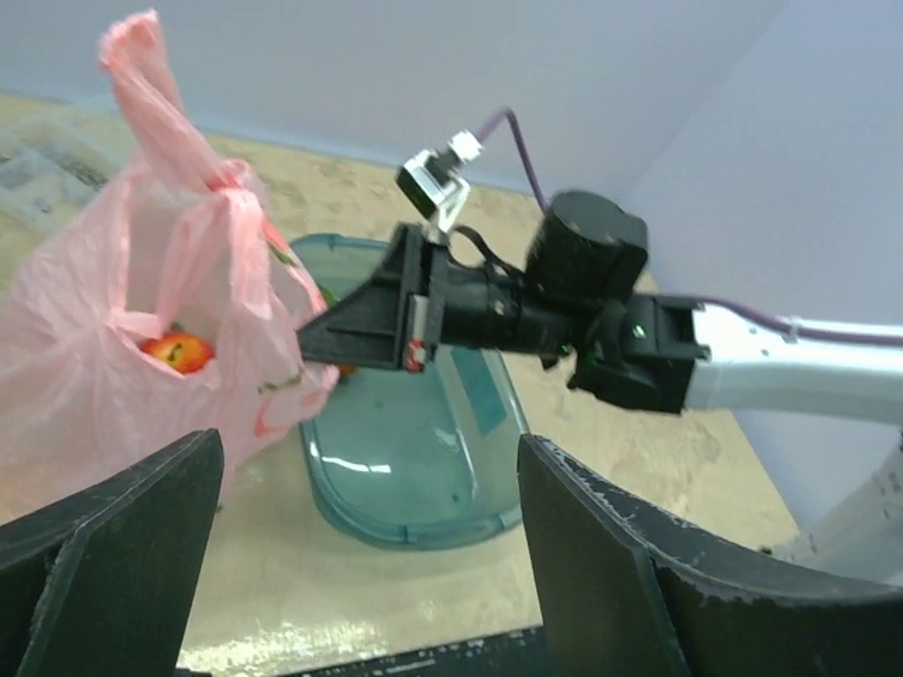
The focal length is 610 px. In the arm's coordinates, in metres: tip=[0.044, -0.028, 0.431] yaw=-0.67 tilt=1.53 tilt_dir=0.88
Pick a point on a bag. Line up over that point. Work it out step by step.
Bag: pixel (247, 292)
Where the gripper would land: below the picture
Gap right in the picture ≈ -0.029 m
Gap up in the picture ≈ 0.136 m
Picture right, in the arm's axes = (cos(yaw), sin(yaw)) = (cos(-0.67), sin(-0.67)) = (0.784, -0.621)
Picture up, in the arm's axes = (-sin(yaw), cos(yaw)) = (0.621, 0.784)
Move = gap right × picture right + gap up × picture up = -0.029 × (0.784, -0.621) + 0.136 × (0.621, 0.784) = (0.062, 0.125) m
Target = tip + move = (0.044, -0.028) + (0.062, 0.125) = (0.106, 0.097) m
Length of the move = √(0.062² + 0.125²) = 0.140 m
Lined up before the move (within 0.02 m)? 0.140 ≥ 0.02, so no
